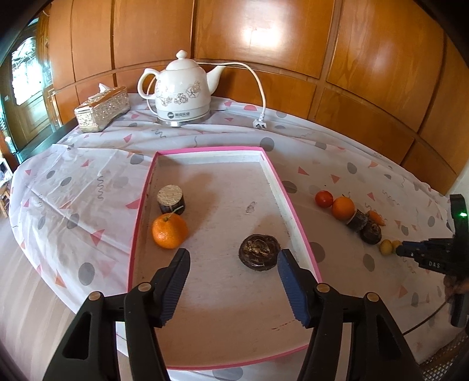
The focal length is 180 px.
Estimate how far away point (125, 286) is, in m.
0.160
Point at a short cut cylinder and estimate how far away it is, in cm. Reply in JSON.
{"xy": [171, 199], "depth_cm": 21.3}
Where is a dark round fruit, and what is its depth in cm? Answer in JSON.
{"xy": [258, 253], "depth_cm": 18.0}
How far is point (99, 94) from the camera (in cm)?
37.3
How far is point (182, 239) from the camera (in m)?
0.188
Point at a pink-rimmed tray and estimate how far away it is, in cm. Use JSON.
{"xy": [205, 150], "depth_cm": 29.4}
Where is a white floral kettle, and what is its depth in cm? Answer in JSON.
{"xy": [183, 91], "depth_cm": 34.5}
